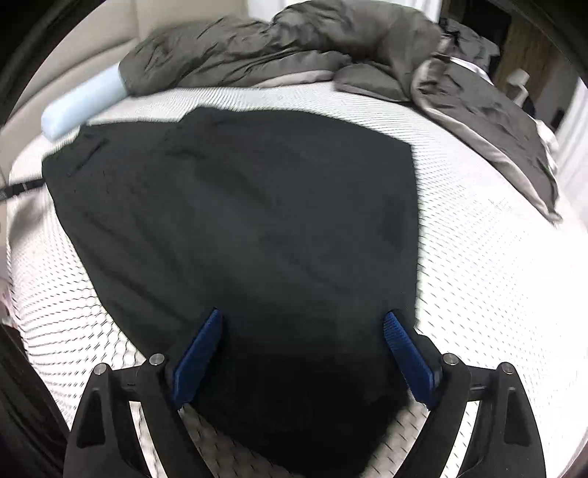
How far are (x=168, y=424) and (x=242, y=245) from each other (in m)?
0.113

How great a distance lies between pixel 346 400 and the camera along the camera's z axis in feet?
0.327

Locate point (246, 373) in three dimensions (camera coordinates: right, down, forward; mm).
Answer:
(-27, 63, 104)

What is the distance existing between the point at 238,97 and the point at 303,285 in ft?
1.432

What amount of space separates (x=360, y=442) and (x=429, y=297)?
0.381 feet

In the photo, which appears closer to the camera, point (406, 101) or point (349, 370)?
point (349, 370)

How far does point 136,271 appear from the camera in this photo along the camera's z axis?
124 mm

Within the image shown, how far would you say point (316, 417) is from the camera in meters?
0.095

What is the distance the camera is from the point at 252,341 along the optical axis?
0.368 ft

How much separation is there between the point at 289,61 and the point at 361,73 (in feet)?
0.575

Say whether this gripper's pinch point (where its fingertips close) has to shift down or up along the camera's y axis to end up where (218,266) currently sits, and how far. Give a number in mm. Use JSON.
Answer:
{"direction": "up", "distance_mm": 27}

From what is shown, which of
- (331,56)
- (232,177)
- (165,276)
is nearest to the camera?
(165,276)

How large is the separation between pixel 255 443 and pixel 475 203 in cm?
33.9

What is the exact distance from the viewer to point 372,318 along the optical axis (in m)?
0.123

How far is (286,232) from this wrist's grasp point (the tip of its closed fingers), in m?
0.054

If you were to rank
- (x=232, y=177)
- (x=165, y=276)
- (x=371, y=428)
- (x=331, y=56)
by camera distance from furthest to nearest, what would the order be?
(x=331, y=56) > (x=232, y=177) > (x=165, y=276) > (x=371, y=428)

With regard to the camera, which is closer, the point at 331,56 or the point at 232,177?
the point at 232,177

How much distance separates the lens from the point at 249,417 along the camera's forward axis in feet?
0.307

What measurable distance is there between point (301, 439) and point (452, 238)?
21.4 cm

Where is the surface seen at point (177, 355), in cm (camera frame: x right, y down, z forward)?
(-4.5, 3.8, 6.9)

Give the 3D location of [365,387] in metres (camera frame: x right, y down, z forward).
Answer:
(0.036, 0.073, 0.103)

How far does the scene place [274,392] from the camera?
0.332 ft

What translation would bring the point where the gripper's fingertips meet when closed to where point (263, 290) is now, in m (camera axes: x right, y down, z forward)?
(-0.021, -0.014, 0.001)

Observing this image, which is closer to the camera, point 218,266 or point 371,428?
point 371,428

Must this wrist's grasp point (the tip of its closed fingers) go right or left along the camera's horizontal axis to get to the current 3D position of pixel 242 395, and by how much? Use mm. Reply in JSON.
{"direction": "left", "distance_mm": 30}

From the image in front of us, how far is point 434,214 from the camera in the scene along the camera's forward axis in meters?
0.203

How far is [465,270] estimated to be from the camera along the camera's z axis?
0.172 meters
